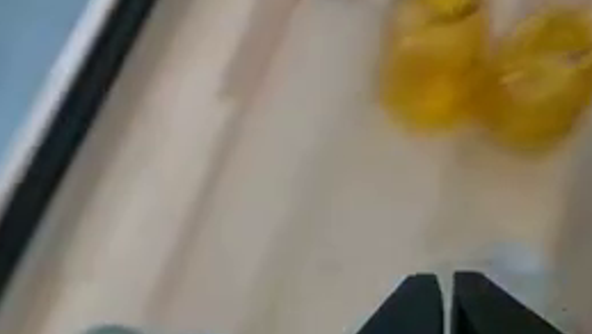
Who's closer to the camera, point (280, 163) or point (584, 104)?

Point (584, 104) sits closer.

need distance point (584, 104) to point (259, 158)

Roughly 0.193 meters in a straight line.

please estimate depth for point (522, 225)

Its depth is about 0.425 meters.

